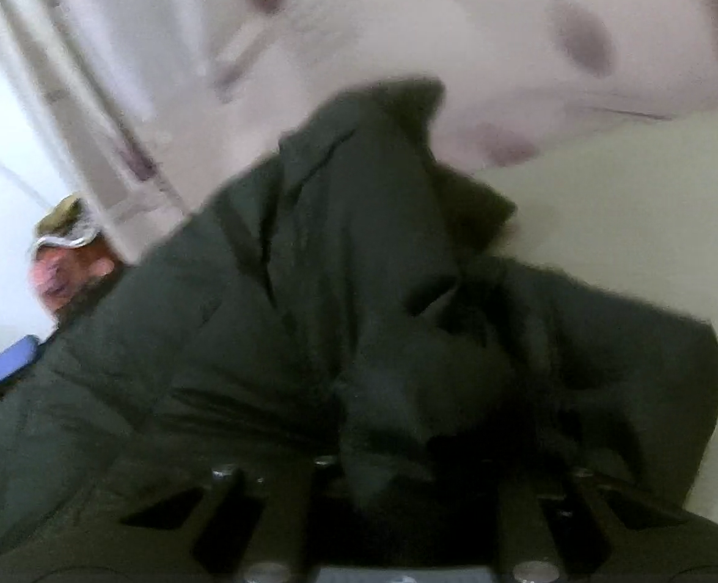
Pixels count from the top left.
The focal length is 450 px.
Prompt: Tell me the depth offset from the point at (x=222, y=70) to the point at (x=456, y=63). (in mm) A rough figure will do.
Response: -216

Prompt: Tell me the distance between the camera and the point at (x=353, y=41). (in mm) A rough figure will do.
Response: 436

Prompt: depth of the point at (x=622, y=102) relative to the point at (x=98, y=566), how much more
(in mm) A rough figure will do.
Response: 304

